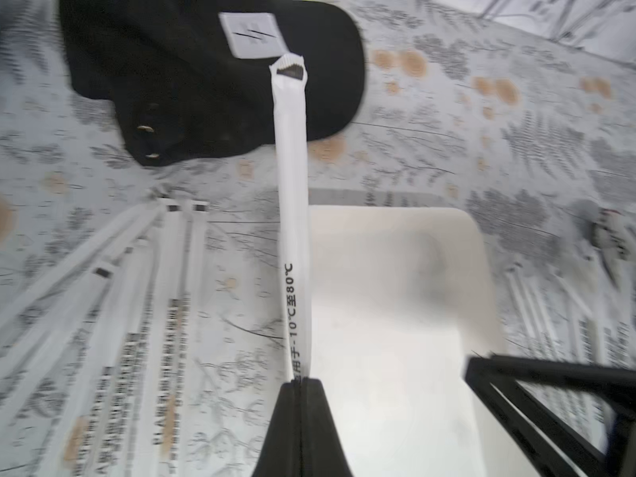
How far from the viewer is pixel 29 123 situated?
0.189m

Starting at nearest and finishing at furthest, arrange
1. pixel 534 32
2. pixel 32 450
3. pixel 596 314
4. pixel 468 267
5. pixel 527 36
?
pixel 32 450 → pixel 468 267 → pixel 596 314 → pixel 527 36 → pixel 534 32

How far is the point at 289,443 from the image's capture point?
2.55 inches

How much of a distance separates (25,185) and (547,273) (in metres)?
0.497

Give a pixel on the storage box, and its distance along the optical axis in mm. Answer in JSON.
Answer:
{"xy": [386, 289], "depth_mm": 248}

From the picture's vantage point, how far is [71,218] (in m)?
0.185

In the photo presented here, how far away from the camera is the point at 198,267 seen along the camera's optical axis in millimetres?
206

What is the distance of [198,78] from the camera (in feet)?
0.629

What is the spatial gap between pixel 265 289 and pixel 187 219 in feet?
0.273

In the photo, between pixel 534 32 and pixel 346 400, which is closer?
pixel 346 400

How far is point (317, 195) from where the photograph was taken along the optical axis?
25.4cm

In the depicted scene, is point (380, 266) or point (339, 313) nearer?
point (339, 313)

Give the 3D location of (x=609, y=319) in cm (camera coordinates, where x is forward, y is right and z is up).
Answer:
(33.0, 32.6, -8.6)

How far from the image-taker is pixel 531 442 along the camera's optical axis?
145 mm

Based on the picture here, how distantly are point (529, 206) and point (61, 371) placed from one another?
0.471 m

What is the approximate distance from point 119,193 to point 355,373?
0.231 meters

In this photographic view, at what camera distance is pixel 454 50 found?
1.216 ft

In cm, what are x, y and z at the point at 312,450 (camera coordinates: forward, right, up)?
(6.3, -0.2, -4.7)
